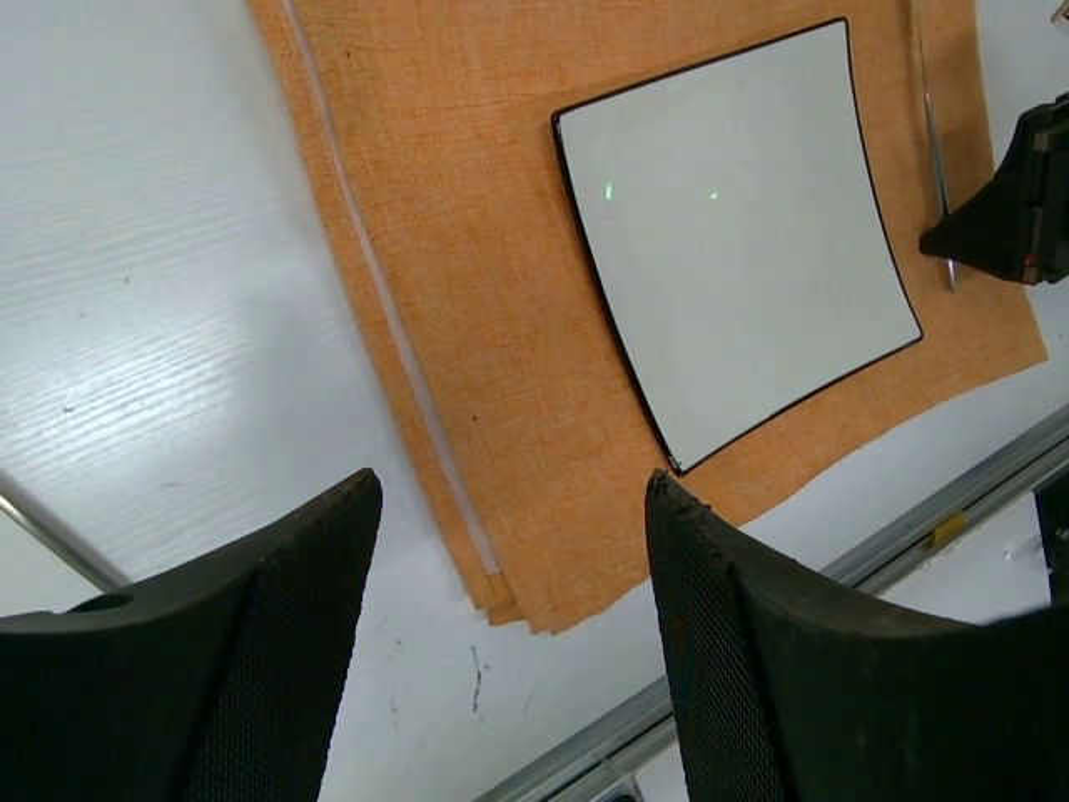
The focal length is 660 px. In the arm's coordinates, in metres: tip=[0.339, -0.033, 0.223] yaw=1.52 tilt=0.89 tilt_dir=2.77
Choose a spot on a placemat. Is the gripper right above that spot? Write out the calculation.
Placemat: pixel (443, 91)
Going straight down, the gripper lands at: (382, 417)
Offset right in the image: about 0.029 m
Offset up in the image: about 0.166 m
Image right, in the arm's axes = (cos(yaw), sin(yaw)) = (cos(1.52), sin(1.52)) = (0.051, 0.999)
Image up, in the arm's axes = (-sin(yaw), cos(yaw)) = (-0.999, 0.051)
Move = offset right * image right + offset up * image up = 0.029 * (0.051, 0.999) + 0.166 * (-0.999, 0.051) = (-0.164, 0.037) m
Target = tip + move = (0.339, -0.033) + (-0.164, 0.037) = (0.175, 0.004) m
Distance to move = sqrt((-0.164)^2 + 0.037^2) = 0.168 m
Lined up (within 0.02 m)? 0.168 >= 0.02, so no
